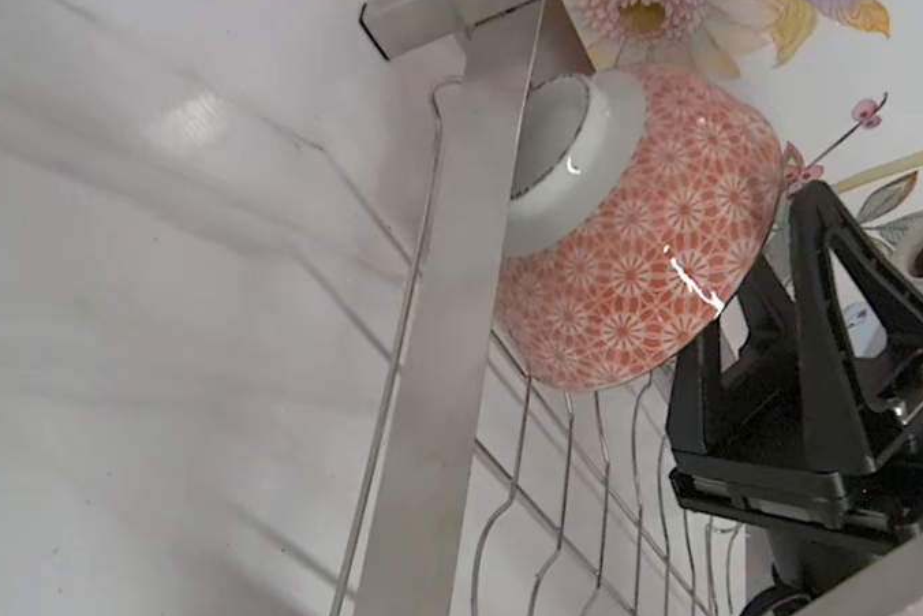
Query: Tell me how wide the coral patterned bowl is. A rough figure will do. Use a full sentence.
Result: The width of the coral patterned bowl is 0.08 metres.
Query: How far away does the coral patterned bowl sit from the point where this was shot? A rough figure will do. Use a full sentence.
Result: The distance from the camera to the coral patterned bowl is 0.28 metres.
